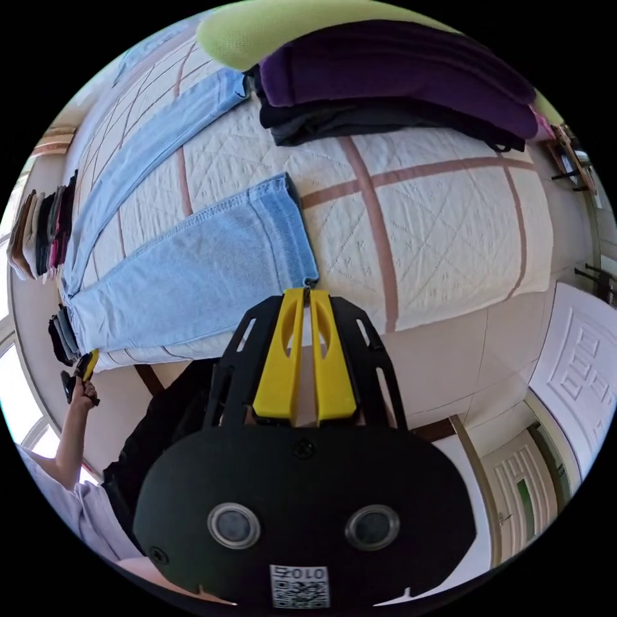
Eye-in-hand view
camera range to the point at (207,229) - 209 millimetres
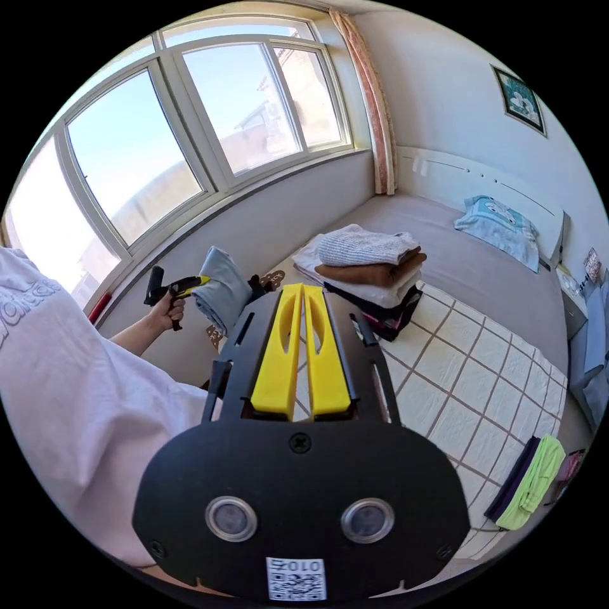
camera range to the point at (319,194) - 1348 millimetres
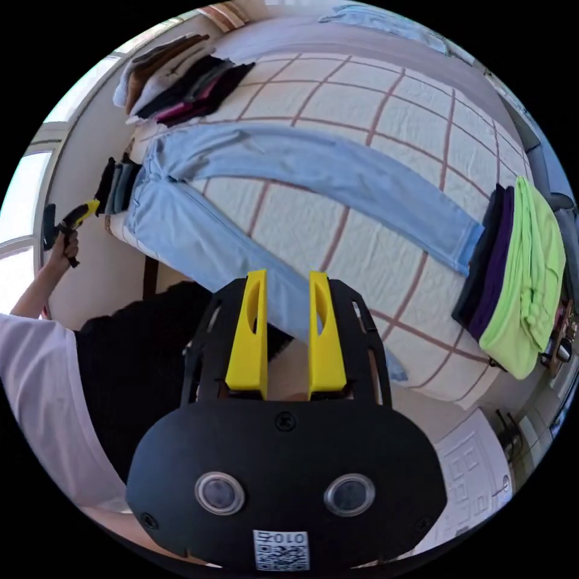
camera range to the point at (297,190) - 387 millimetres
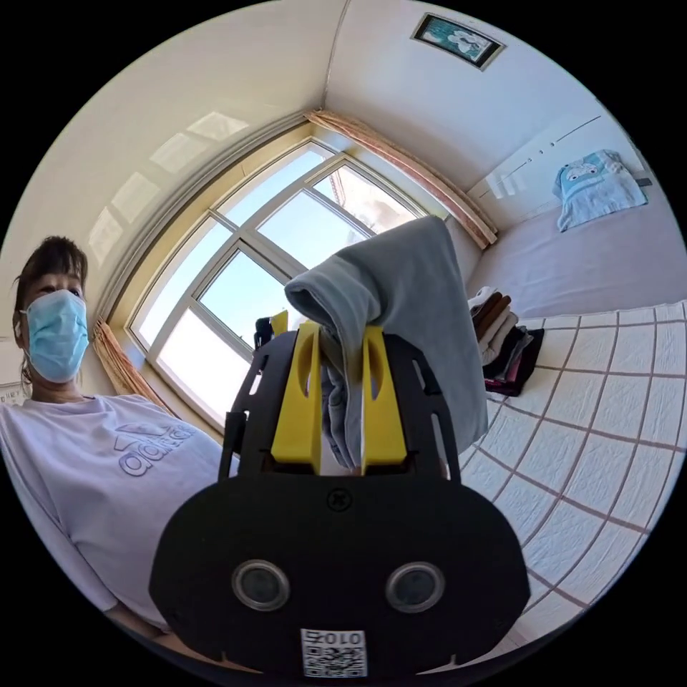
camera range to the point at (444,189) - 1702 millimetres
